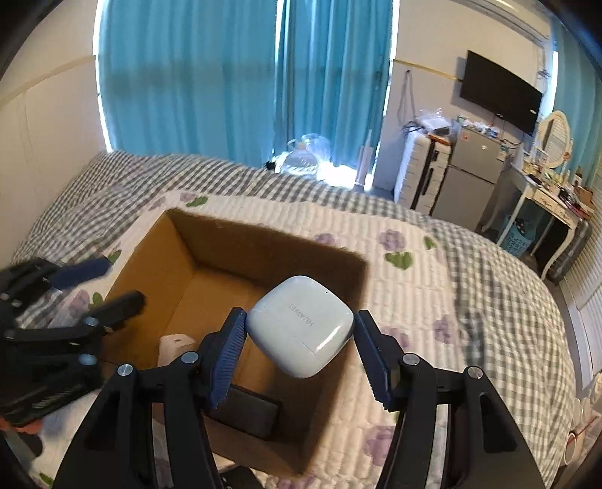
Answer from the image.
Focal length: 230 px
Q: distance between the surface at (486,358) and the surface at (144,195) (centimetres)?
62.7 centimeters
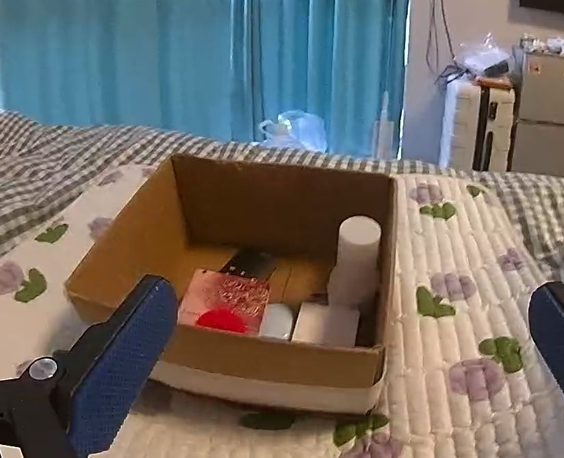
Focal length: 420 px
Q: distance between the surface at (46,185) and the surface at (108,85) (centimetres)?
99.2 centimeters
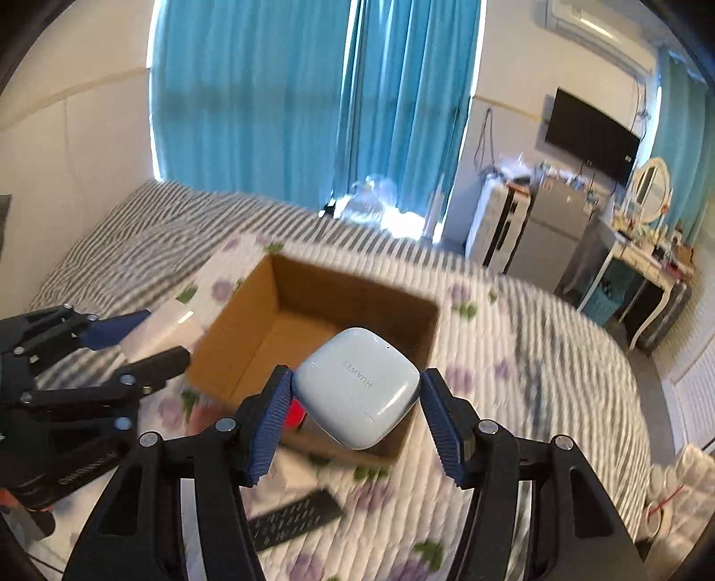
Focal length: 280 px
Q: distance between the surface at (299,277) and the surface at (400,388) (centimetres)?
26.7 centimeters
